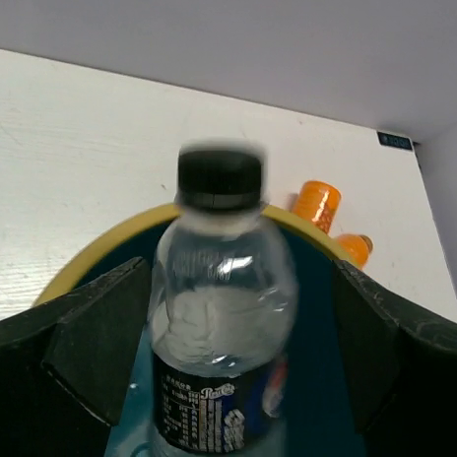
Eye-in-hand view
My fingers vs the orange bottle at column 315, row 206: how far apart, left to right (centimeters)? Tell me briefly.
9.7 centimeters to the right or so.
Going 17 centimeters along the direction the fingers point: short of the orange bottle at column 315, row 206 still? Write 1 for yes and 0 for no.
1
